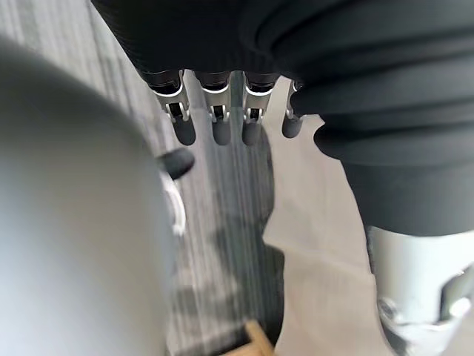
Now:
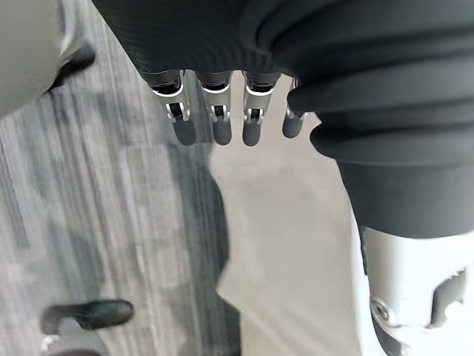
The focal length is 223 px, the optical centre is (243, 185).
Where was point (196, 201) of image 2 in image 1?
[234, 172]
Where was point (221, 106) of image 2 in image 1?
on the gripper
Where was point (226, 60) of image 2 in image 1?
on the gripper
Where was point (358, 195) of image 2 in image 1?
on the gripper
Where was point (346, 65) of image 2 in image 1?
on the gripper
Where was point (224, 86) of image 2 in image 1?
on the gripper
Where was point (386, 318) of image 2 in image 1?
on the gripper
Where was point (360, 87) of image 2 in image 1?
on the gripper
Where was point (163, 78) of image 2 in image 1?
on the gripper
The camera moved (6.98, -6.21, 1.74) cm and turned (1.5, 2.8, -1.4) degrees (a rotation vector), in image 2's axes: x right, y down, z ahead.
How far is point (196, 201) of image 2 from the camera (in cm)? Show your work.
Same point in image 1: (234, 172)
Lens distortion: small
With the camera's turn undone = (234, 172) rotated by (-1.5, -2.8, 1.4) degrees = (223, 177)
Shift in x = 223 - 196 = 27 px
Pixels from centre = 223 - 243 = -20 px
Depth = (focal length · move right - pixels from centre · move ahead) / shift = (223 · 6.98 - (-20) · 1.74) / 27 = (1556.54 - (-34.8)) / 27 = 1591.34 / 27 = 58.9 cm
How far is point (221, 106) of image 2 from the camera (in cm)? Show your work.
Same point in image 1: it moves with the camera, so can't triangulate
Depth by eye ≈ 14.7 cm
